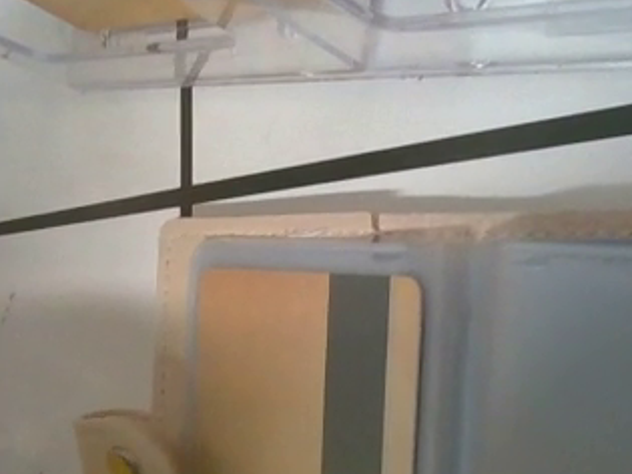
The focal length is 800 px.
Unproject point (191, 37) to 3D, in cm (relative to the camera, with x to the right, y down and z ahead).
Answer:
(-2.5, -4.0, 16.5)

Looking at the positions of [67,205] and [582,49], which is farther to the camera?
[67,205]

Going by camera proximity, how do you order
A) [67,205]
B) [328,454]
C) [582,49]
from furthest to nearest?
[67,205], [328,454], [582,49]

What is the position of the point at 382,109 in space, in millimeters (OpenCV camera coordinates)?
(11, -20, 130)

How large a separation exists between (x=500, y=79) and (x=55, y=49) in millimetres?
135

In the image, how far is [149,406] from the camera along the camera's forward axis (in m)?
0.171

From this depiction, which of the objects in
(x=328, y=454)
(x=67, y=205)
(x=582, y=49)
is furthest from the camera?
(x=67, y=205)

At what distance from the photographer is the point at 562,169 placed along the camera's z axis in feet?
0.348

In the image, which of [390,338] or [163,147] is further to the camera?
[163,147]

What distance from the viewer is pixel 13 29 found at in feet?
0.745

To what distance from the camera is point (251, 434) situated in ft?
0.458

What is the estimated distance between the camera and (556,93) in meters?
0.108

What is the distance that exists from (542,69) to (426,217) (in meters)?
0.028

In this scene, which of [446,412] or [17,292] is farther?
[17,292]

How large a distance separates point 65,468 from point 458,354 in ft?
0.400

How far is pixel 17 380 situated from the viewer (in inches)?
8.47

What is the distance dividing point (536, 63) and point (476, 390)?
0.153 ft

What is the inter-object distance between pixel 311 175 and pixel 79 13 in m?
0.072

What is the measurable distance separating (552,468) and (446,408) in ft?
0.059

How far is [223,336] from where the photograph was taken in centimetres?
14.8

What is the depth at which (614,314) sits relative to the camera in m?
0.099

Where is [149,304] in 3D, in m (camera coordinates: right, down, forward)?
(-0.036, 0.015, 0.173)

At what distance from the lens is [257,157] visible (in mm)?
151
